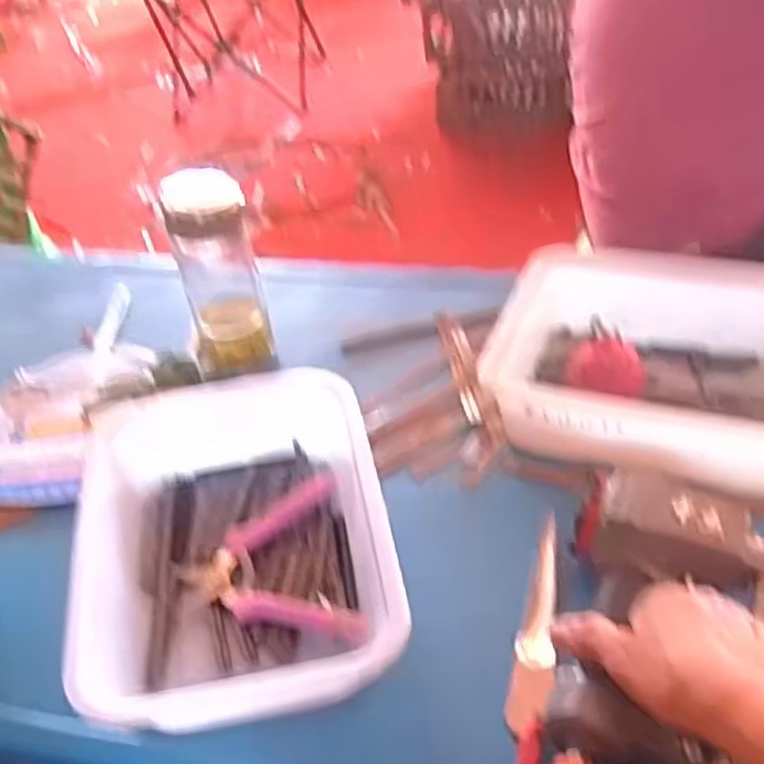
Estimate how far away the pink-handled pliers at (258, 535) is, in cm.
59.2
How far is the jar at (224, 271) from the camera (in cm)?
71.7
